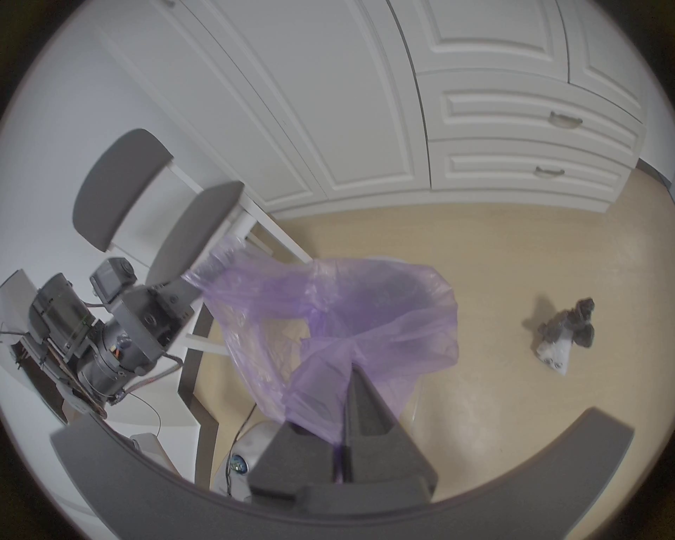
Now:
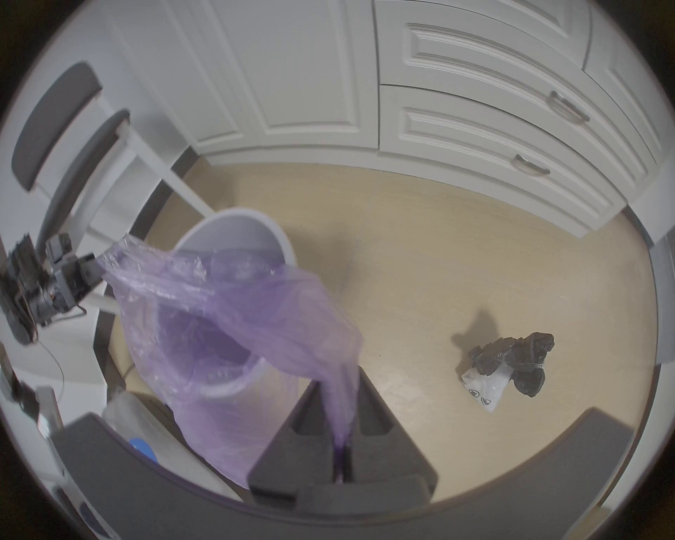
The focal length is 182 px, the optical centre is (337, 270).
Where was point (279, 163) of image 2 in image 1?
[345, 211]
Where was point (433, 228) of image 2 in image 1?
[488, 242]
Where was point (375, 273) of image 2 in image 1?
[455, 286]
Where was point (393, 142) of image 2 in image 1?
[441, 181]
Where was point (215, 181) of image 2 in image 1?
[287, 233]
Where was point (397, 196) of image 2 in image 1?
[453, 222]
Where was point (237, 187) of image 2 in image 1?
[312, 236]
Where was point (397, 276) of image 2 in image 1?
[471, 285]
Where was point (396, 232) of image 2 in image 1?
[461, 251]
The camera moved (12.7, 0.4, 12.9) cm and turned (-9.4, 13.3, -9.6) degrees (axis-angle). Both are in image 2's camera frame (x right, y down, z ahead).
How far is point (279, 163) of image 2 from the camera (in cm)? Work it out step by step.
Match in image 1: (345, 211)
Lens distortion: too large to triangulate
Depth by eye ≈ 60.4 cm
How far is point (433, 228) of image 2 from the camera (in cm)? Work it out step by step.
Match in image 1: (488, 242)
Lens distortion: too large to triangulate
Depth by eye ≈ 42.5 cm
